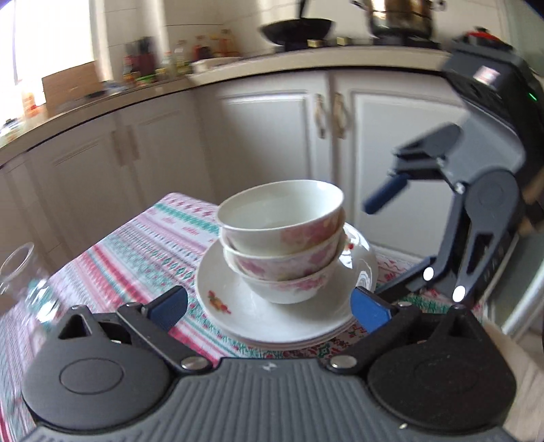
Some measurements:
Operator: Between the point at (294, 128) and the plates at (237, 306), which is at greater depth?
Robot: I'd go with the point at (294, 128).
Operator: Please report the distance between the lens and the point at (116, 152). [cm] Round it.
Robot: 80 centimeters.
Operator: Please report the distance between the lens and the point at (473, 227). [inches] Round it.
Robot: 4 inches, roughly.
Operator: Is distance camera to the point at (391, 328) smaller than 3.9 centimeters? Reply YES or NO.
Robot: NO.
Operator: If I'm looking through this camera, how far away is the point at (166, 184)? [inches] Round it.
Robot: The point at (166, 184) sits about 40 inches away.
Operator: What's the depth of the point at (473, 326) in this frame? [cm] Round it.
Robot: Around 6 centimeters.
